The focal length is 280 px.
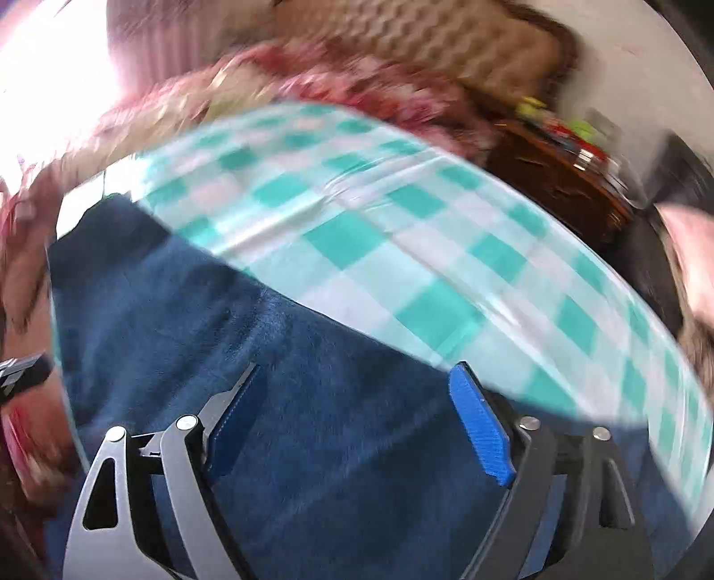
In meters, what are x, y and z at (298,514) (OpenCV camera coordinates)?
(-0.033, 0.117, 0.111)

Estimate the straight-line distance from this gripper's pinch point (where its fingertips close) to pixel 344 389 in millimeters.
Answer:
34

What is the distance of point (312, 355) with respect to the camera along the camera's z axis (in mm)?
166

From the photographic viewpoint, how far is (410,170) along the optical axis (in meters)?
0.345

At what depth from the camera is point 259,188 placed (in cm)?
29.3

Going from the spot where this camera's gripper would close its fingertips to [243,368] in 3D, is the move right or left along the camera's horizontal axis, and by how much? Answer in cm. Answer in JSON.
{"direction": "left", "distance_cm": 7.4}

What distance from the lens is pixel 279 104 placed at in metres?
0.504

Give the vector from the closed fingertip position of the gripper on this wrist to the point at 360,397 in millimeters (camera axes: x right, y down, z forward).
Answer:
(0, 23, 24)

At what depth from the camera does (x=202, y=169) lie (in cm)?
31.0

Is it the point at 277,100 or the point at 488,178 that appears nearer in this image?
the point at 488,178

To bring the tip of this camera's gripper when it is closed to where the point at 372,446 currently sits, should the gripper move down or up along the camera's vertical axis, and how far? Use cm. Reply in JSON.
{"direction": "down", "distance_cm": 4.8}

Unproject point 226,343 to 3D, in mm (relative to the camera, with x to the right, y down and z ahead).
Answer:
(-88, 32, 167)

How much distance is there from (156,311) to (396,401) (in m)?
0.190

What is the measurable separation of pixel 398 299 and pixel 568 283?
0.213m

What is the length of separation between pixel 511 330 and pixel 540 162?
0.827 metres

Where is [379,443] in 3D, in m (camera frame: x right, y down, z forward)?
(0.011, 0.083, 0.138)

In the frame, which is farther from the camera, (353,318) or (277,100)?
(277,100)

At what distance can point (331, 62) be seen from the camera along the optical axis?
957mm

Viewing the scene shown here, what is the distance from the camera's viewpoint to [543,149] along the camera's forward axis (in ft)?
2.146

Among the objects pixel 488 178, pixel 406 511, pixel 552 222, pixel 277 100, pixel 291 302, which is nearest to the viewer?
pixel 406 511

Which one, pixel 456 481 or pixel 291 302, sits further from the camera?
pixel 291 302

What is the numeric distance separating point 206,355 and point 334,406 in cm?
9.1

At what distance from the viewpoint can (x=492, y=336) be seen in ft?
0.652

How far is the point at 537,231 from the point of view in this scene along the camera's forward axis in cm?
29.8

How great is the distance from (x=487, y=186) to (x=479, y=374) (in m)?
0.291

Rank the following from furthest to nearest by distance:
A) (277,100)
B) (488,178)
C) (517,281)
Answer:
(277,100) > (488,178) > (517,281)

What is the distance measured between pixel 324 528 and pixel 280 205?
285 mm
